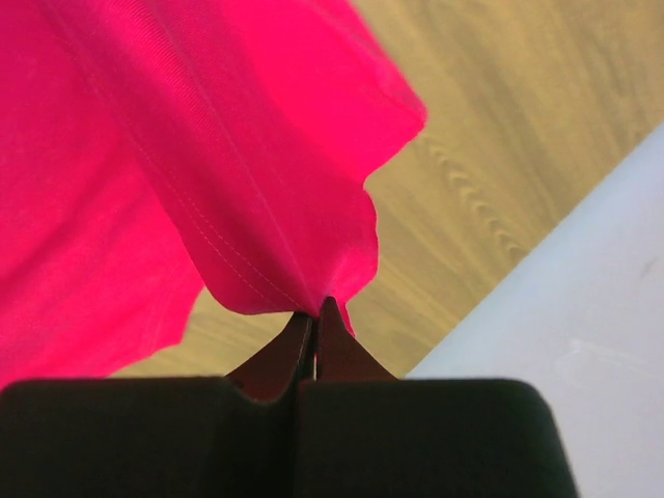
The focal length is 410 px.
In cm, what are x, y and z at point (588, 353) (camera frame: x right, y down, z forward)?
(25.6, 10.2, 40.8)

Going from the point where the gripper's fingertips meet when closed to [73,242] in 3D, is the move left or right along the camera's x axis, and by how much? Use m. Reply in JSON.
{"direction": "left", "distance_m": 0.149}

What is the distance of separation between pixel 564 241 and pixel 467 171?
17.8 cm

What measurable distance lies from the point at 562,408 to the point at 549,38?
13.39 inches

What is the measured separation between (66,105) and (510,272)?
41.0 cm

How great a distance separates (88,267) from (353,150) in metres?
0.185

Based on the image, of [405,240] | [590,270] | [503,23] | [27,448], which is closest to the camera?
[27,448]

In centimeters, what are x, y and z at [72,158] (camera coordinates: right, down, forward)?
(-13.8, -4.9, 21.3)

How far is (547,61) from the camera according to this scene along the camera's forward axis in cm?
32.0

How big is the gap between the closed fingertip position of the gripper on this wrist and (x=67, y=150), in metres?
0.163

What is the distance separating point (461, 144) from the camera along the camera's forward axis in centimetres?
32.7

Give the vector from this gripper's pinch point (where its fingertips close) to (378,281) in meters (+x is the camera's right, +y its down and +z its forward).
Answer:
(0.044, 0.007, 0.216)

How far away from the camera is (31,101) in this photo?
0.194 meters

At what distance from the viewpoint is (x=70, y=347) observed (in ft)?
0.888

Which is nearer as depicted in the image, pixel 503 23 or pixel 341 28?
pixel 341 28

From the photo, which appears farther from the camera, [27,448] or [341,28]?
[341,28]

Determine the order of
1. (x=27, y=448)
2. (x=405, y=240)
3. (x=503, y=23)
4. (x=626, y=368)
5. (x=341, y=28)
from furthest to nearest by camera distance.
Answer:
(x=626, y=368), (x=405, y=240), (x=503, y=23), (x=341, y=28), (x=27, y=448)

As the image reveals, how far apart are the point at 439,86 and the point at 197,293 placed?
0.755 ft

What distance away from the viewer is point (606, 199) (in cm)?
43.7

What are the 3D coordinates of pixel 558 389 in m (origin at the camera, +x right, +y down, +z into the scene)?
(0.228, 0.140, 0.413)

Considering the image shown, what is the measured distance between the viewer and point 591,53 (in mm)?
334

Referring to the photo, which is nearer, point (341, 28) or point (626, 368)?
point (341, 28)

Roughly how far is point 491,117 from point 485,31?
6.5 cm

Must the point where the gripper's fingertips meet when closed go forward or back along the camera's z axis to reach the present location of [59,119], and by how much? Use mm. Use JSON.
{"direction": "forward", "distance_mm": 51}

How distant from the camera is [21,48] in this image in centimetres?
18.8

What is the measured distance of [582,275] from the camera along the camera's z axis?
431mm

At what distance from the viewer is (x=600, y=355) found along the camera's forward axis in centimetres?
40.2
